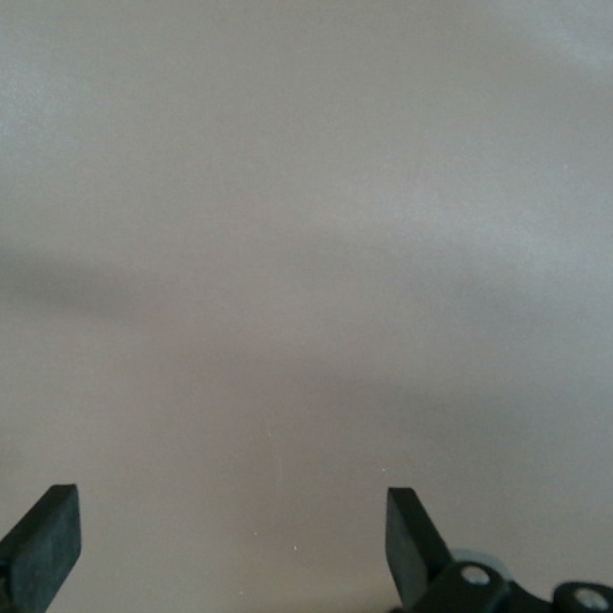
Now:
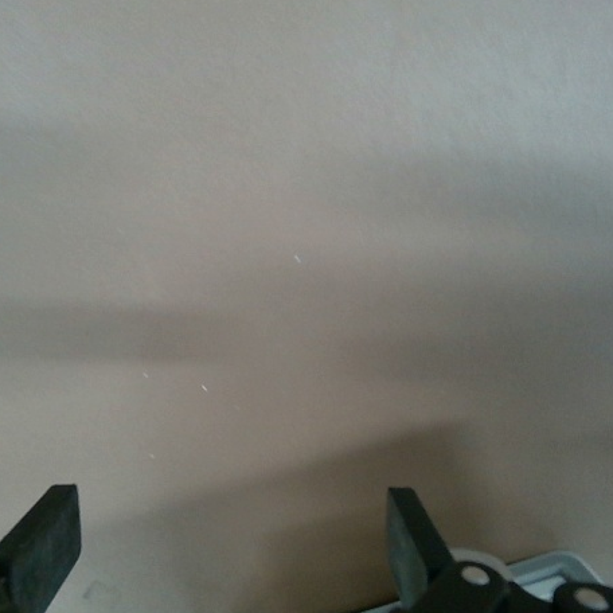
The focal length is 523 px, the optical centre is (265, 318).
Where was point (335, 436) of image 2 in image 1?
[378, 593]
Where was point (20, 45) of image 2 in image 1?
[240, 311]
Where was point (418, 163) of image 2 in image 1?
[475, 420]
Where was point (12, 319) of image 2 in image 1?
[172, 480]
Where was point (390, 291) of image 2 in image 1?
[439, 498]
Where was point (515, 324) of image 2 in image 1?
[517, 531]
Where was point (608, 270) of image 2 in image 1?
[583, 504]
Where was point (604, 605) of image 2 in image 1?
on the gripper
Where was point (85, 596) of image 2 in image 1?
out of view
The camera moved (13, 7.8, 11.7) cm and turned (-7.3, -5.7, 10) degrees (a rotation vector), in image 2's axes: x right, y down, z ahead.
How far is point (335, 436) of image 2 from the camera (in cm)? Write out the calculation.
Same point in image 1: (378, 593)
Lens distortion: small
Without the rotation = (378, 593) rotated by (7.3, 5.7, -10) degrees = (466, 493)
Shift in x = 466 - 335 = 131 px
Pixels from centre = 466 - 265 = 201 px
Depth = (focal length * move right - pixels from centre * move ahead) / shift = (523 * 13 - 201 * 11.7) / 131 = (6799 - 2351.7) / 131 = 4447.3 / 131 = 33.9 cm
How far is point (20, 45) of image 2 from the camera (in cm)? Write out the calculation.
Same point in image 1: (240, 311)
Lens distortion: small
Without the rotation = (240, 311) rotated by (7.3, 5.7, -10) degrees = (285, 244)
Shift in x = 285 - 20 = 265 px
Pixels from centre = 285 - 265 = 20 px
Depth = (focal length * move right - pixels from centre * move ahead) / shift = (523 * 13 - 20 * 11.7) / 265 = (6799 - 234) / 265 = 6565 / 265 = 24.8 cm
